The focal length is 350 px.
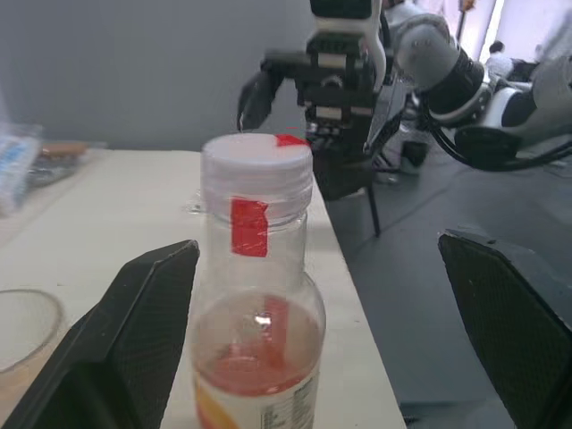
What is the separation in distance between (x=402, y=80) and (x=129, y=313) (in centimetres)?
33.6

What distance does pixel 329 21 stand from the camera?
22.9 cm

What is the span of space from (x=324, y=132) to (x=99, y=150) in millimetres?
576

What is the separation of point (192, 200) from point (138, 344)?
0.466 metres

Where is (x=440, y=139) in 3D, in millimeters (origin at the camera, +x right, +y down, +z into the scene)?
(159, -77, 363)

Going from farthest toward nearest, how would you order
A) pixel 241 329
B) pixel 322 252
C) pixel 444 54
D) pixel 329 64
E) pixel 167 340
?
pixel 322 252 → pixel 444 54 → pixel 329 64 → pixel 241 329 → pixel 167 340

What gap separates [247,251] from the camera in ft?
0.415

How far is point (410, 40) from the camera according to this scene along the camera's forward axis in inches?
11.86

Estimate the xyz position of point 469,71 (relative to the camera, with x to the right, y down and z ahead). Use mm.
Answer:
(169, -133, 322)

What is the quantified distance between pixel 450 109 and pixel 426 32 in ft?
0.257

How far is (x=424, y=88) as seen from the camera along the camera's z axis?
333mm

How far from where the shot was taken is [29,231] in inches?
16.51

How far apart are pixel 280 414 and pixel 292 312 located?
0.046 metres

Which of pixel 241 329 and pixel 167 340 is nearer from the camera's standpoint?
pixel 167 340

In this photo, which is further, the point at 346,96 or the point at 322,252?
the point at 322,252

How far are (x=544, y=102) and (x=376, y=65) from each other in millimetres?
154

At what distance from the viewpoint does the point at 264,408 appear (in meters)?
0.148

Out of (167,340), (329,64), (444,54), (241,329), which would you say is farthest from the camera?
(444,54)

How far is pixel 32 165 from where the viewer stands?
0.524 m

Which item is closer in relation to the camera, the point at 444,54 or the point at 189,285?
the point at 189,285

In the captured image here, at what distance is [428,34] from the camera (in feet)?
0.979

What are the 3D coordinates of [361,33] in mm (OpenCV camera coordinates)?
(50, -119, 230)

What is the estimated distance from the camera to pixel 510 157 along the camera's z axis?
322 mm
